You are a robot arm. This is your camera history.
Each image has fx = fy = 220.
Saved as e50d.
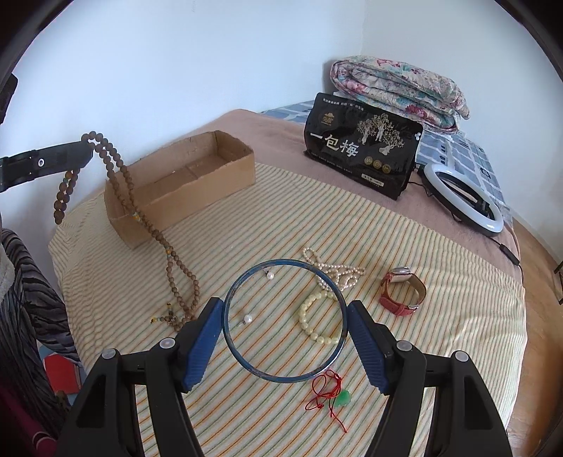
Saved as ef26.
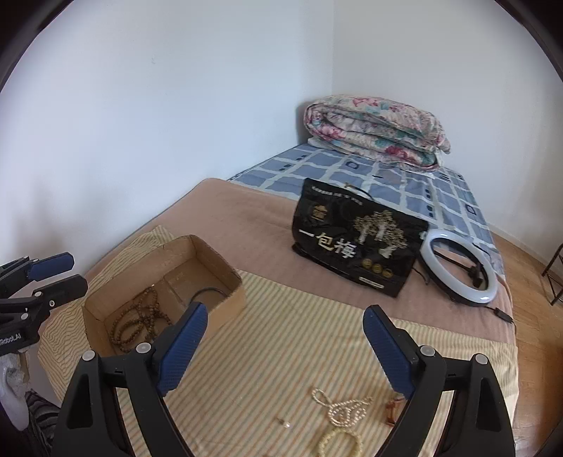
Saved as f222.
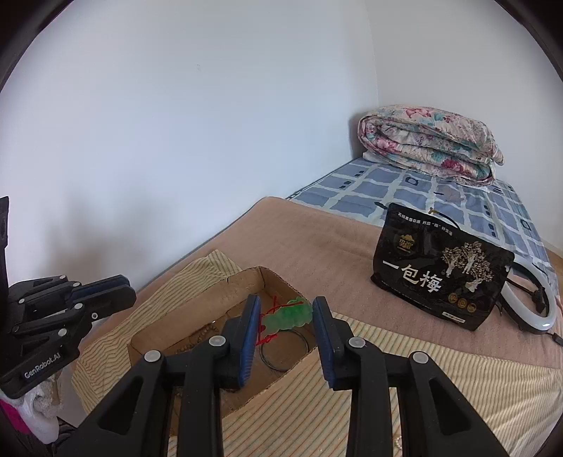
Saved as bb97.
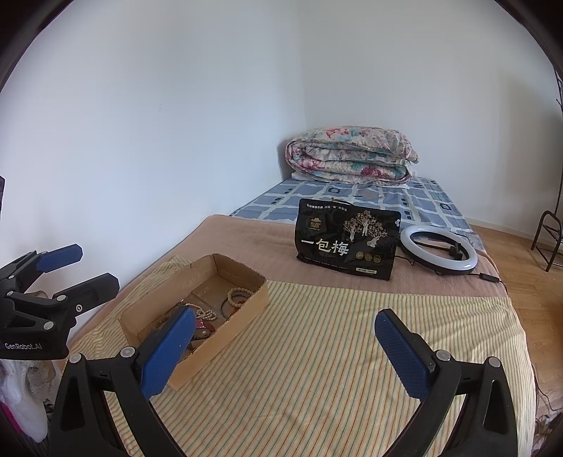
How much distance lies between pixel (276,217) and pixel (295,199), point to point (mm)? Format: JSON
{"estimate_mm": 223}
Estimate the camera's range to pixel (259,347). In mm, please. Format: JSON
{"estimate_mm": 324}
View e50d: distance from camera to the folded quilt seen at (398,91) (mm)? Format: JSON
{"estimate_mm": 757}
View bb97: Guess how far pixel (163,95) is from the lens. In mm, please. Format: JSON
{"estimate_mm": 460}
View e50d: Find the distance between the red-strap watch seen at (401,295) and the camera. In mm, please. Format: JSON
{"estimate_mm": 236}
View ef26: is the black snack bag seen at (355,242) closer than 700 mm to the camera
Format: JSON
{"estimate": true}
